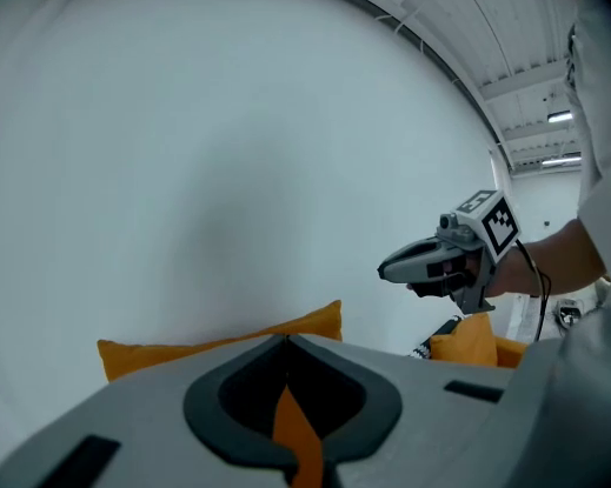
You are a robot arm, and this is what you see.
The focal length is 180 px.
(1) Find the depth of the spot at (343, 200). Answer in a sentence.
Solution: It's 51.4 centimetres away.
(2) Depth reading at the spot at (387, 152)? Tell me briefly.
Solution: 62.1 centimetres or so.
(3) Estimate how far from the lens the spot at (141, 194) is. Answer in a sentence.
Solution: It's roughly 28.3 centimetres from the lens.
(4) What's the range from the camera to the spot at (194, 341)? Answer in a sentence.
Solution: The spot at (194, 341) sits about 32.4 centimetres away.
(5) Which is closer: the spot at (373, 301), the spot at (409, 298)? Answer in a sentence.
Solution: The spot at (373, 301) is closest.
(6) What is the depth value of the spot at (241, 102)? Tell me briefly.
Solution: Depth: 38.5 centimetres.
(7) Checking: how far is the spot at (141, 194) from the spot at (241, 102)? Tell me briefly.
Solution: 34.4 centimetres
